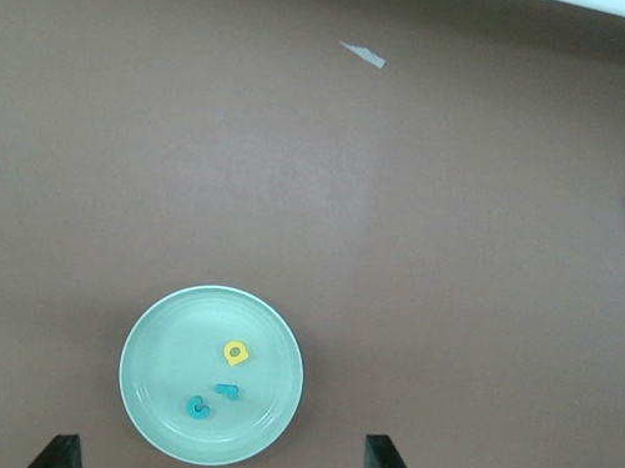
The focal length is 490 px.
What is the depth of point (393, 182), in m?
0.537
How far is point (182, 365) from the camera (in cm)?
54.0
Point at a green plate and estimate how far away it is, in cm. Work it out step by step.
Location: (174, 363)
Edges: (119, 375), (302, 375)
Apparent size = 302 - 119 = 183 px
Real size ≈ 19.7 cm
Depth = focal length · real size / apparent size = 490 · 19.7 / 183 = 52.7 cm
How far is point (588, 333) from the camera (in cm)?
55.1
